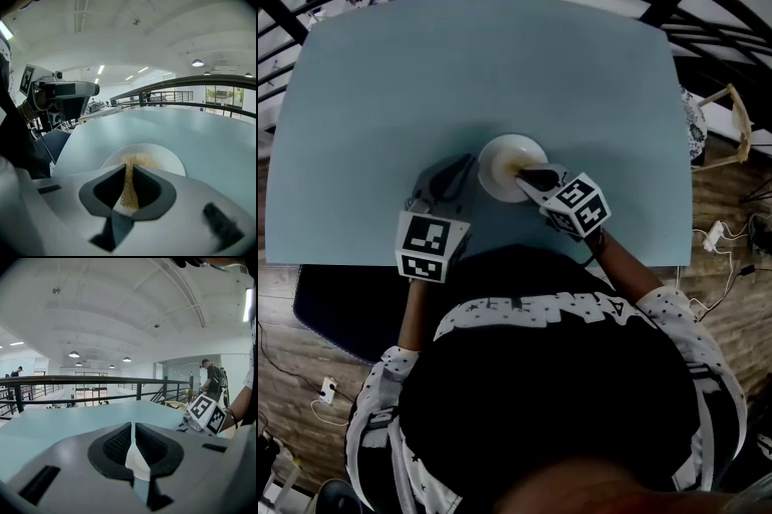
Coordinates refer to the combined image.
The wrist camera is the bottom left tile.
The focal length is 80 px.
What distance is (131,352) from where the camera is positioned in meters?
6.149

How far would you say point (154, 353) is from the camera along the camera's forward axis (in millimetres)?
4320

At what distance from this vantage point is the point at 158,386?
369.4 centimetres

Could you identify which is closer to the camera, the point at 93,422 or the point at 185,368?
the point at 93,422

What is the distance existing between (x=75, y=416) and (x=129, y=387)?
232.08 inches

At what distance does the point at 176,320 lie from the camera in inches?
87.26

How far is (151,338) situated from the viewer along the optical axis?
4160 mm

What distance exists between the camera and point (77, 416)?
0.433 m

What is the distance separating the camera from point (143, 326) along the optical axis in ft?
10.221

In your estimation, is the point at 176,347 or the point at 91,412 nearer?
the point at 91,412

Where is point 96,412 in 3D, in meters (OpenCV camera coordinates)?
(-0.235, 0.193, 0.524)

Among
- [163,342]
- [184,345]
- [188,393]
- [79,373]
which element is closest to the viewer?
[188,393]

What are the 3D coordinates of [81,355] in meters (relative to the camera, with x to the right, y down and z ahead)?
(-4.009, -2.552, 5.696)

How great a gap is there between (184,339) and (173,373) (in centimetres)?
252.5

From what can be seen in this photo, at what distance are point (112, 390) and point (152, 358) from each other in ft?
14.066

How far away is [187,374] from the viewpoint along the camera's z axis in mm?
3970

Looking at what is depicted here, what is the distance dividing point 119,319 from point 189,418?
399.6 centimetres
